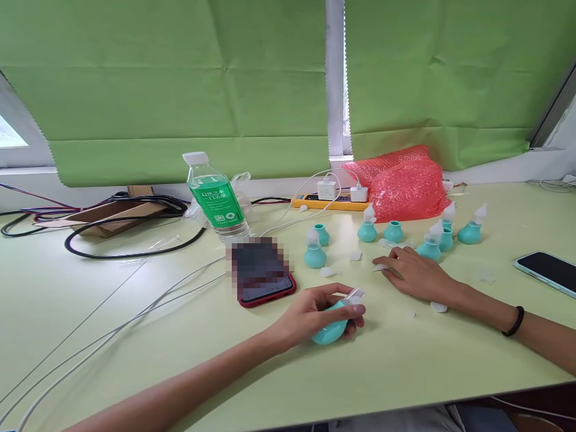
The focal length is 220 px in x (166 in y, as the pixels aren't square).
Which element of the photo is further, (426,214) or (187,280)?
(426,214)

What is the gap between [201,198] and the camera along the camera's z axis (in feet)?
1.284

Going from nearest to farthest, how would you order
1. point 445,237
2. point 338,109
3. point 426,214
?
point 445,237
point 426,214
point 338,109

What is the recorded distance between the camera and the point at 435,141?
526 mm

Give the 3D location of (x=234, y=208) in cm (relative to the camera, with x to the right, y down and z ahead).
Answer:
(-9.1, -1.9, 41.7)

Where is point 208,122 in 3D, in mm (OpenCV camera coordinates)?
(-191, -306, 587)

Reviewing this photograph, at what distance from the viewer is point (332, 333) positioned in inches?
8.95

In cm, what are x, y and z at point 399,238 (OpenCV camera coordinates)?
(21.6, 5.7, 38.6)

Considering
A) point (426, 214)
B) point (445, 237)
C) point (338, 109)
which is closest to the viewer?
point (445, 237)

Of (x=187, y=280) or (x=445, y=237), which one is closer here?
(x=445, y=237)

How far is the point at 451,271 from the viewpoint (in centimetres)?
30.3

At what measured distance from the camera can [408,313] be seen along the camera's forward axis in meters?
0.252

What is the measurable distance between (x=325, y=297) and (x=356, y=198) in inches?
13.61

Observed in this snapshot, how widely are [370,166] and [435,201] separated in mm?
199

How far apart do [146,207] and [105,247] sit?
13.9 cm

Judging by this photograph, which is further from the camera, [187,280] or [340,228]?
[340,228]

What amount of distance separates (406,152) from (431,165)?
10.1cm

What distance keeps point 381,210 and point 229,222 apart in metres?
0.319

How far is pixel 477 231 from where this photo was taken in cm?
34.0

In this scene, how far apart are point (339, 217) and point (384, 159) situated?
25.2 centimetres

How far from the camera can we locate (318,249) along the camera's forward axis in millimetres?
355

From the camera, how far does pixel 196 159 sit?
0.368 m

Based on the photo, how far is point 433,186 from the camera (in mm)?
457
